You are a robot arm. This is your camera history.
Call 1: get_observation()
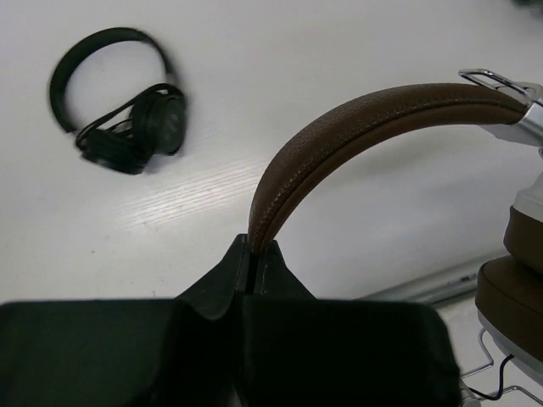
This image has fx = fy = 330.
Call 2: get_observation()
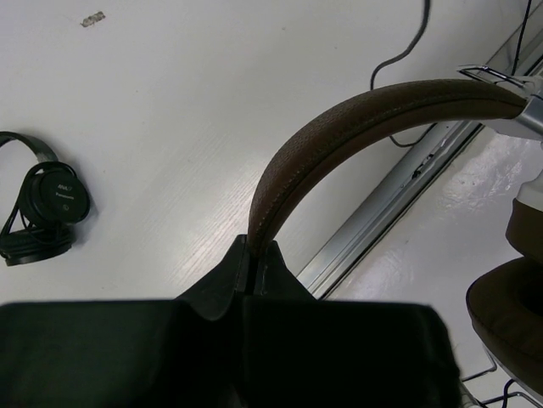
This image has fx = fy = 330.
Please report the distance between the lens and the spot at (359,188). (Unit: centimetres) 38.2
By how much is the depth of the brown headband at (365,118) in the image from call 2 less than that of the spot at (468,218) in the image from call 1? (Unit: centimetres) 29.4
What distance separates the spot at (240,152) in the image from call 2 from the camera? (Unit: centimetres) 39.0
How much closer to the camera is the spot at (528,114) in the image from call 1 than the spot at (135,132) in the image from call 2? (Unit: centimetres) 28.5
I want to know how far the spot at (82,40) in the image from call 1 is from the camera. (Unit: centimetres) 37.7
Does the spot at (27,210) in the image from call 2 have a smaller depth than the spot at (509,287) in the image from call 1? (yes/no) no
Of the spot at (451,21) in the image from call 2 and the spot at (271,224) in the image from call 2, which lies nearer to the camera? spot at (271,224) in the image from call 2
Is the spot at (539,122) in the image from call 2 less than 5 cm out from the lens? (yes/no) no
